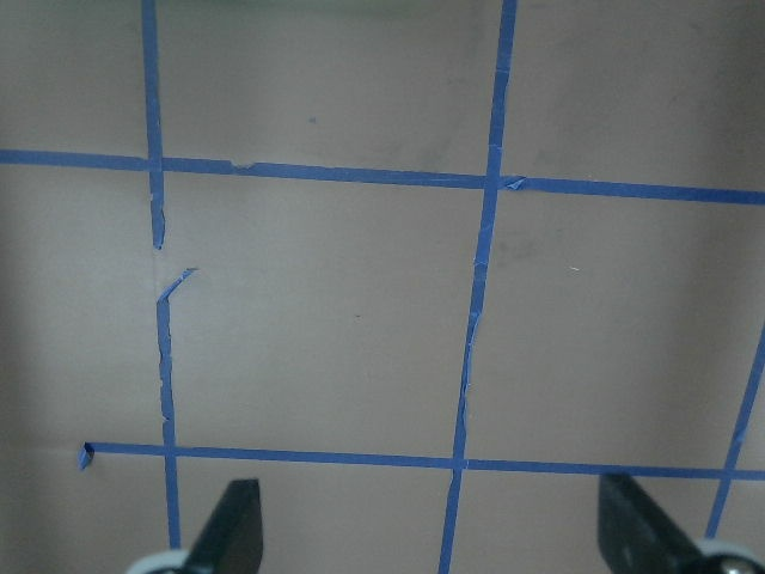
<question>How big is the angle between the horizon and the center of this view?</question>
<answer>73°.</answer>
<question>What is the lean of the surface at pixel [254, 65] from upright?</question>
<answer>90°.</answer>
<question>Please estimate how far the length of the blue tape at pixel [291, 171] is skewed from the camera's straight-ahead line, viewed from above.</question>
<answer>85°.</answer>
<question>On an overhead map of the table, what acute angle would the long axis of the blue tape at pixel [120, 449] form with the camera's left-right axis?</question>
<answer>0°.</answer>
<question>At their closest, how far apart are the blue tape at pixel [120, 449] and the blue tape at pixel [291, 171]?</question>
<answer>227 mm.</answer>
